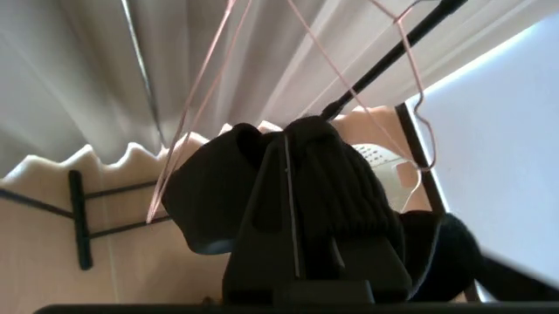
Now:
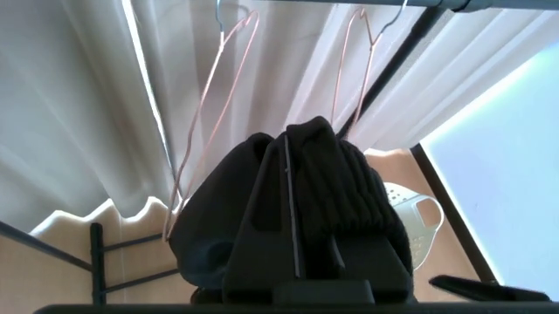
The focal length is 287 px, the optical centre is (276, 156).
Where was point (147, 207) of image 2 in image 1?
[128, 152]
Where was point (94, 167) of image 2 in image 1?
[71, 115]
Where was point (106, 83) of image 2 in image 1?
[82, 24]
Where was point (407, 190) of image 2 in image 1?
[389, 152]
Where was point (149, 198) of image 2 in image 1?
[130, 144]
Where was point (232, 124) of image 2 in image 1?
[222, 76]
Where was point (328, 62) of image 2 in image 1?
[332, 17]
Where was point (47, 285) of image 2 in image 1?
[28, 230]
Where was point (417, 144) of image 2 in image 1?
[403, 102]
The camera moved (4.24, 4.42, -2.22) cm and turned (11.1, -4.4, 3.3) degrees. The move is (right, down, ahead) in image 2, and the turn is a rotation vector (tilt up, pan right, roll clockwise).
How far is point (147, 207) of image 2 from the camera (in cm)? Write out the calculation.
Same point in image 1: (128, 152)
Lens distortion: small
With the camera's turn undone = (128, 152) rotated by (-11.1, 4.4, -3.3) degrees = (154, 215)
Shift in y = 215 - 207 = 8 px, too small to triangulate
Depth by eye ~ 130.7 cm
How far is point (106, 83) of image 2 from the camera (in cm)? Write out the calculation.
Same point in image 1: (82, 24)
Lens distortion: small
With the camera's turn undone = (82, 24) rotated by (-11.1, 4.4, -3.3) degrees = (118, 100)
Shift in y = 100 - 83 = 17 px
Pixels from centre = 100 - 156 = -56 px
Depth = (focal length * move down - pixels from centre * move ahead) / shift = (287 * 4.42 - (-56) * (-2.22)) / 17 = (1268.54 - 124.32) / 17 = 1144.22 / 17 = 67.3 cm
